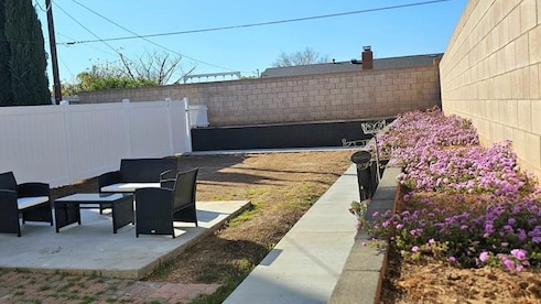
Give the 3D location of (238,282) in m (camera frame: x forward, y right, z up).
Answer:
(4.83, -0.30, -1.22)

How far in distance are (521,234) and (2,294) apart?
14.4 feet

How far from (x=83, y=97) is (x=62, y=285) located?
20777 mm

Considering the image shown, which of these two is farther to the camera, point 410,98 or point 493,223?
point 410,98

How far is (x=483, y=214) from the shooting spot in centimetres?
355

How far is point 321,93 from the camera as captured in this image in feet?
69.2

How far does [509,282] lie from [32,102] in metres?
18.7

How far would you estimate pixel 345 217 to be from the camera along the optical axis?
23.1 ft

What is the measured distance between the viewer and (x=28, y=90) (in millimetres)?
18487

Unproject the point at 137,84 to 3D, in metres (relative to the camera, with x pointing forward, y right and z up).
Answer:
(36.99, -9.55, 4.87)

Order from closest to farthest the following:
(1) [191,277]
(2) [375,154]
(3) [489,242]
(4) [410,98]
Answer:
1. (3) [489,242]
2. (1) [191,277]
3. (2) [375,154]
4. (4) [410,98]

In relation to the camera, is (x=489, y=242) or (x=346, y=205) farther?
(x=346, y=205)

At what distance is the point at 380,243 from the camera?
3.44m

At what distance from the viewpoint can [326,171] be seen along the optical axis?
40.3ft

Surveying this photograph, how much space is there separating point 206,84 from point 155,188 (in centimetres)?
1630

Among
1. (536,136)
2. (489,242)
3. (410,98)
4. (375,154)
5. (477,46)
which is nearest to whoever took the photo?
(489,242)

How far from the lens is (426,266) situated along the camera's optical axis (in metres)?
3.12

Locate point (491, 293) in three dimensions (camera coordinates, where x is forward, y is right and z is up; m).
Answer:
(2.63, 1.14, -0.73)

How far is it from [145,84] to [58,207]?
32352mm

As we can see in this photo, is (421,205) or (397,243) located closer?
(397,243)

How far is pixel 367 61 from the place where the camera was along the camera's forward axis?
950 inches

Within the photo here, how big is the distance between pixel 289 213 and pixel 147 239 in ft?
7.37

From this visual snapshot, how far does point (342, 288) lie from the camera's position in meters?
2.79
